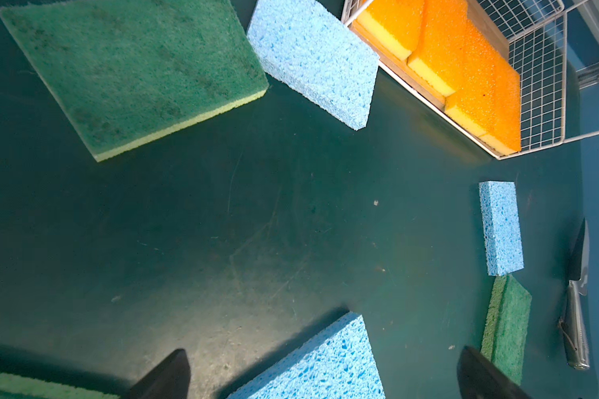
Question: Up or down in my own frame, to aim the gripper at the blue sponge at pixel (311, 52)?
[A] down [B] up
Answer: B

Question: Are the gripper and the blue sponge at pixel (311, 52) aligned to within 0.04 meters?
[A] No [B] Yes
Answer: A

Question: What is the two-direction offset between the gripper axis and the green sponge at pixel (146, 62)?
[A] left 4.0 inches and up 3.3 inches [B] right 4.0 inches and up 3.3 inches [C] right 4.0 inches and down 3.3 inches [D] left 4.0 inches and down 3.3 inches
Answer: A

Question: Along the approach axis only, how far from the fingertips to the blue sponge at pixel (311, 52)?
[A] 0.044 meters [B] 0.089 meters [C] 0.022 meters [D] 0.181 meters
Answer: D

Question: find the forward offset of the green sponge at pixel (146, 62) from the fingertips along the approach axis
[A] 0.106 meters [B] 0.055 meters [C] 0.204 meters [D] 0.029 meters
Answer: A

